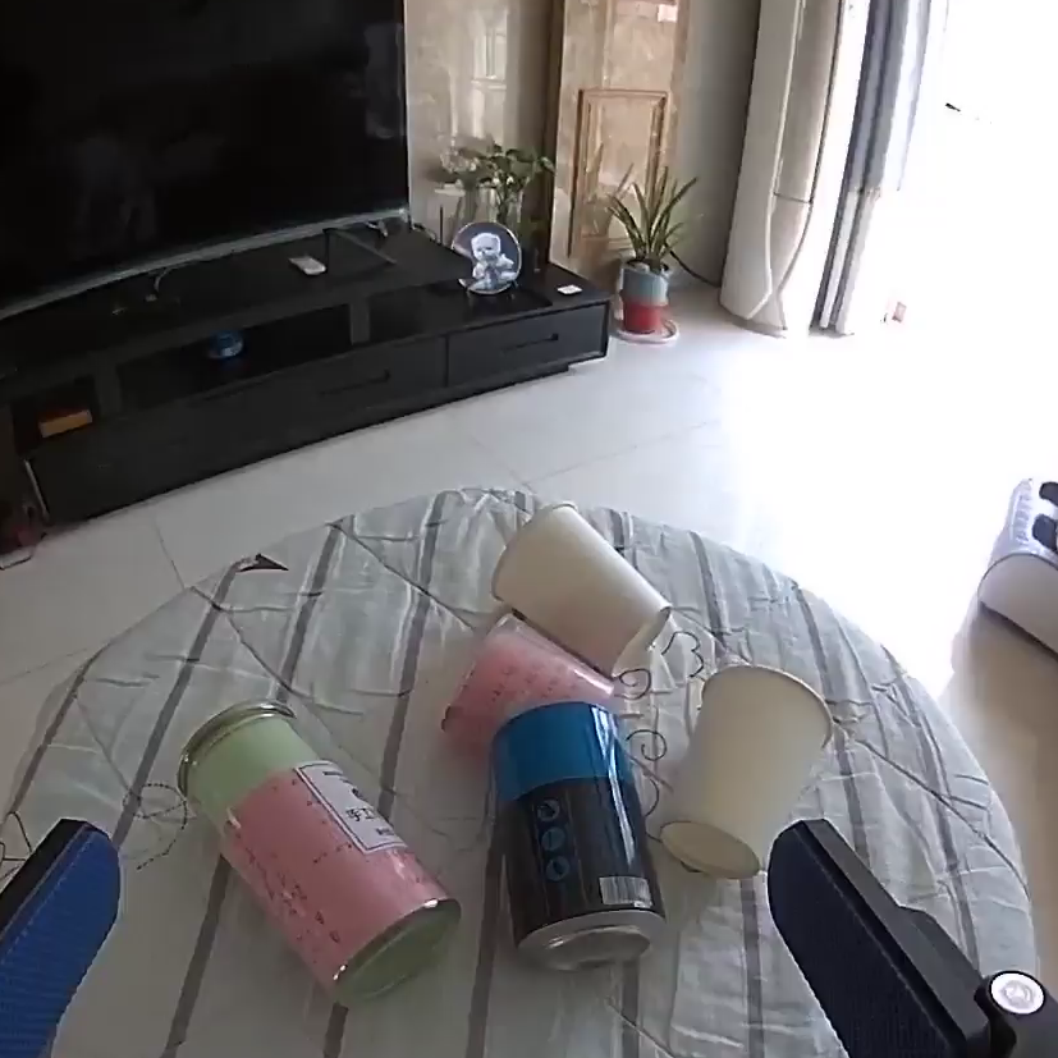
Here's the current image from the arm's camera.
Given the blue can at column 572, row 828 and the pink cup at column 522, row 672, the farther one from the lens is the pink cup.
Measured across, the blue can at column 572, row 828 comes to 6.6 centimeters.
A string stretched from the large TV at column 4, row 129 to the blue can at column 572, row 828 would measure 166.9 centimeters.
